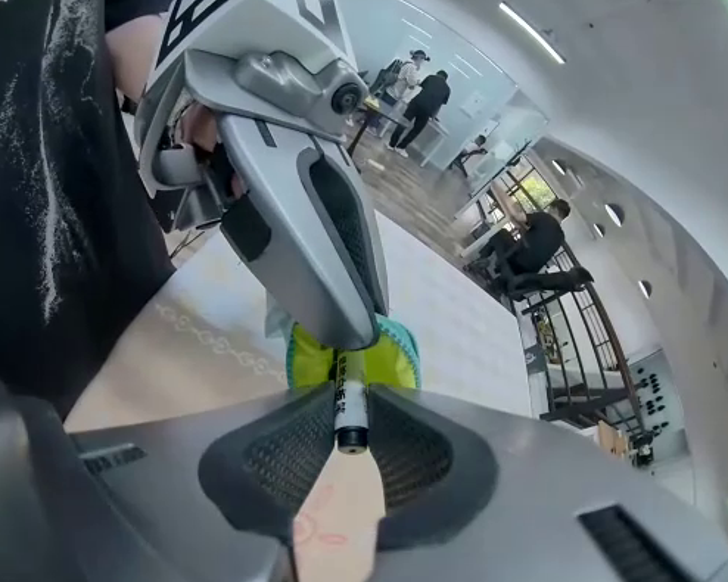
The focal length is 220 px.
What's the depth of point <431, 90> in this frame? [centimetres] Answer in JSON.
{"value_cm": 245.3}
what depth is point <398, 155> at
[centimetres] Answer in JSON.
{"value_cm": 336.5}
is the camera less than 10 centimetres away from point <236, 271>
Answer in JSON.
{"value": false}
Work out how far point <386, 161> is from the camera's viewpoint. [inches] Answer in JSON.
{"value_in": 115.6}
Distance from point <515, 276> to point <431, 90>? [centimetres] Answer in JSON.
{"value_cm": 282.4}
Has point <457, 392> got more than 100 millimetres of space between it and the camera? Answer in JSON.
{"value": true}
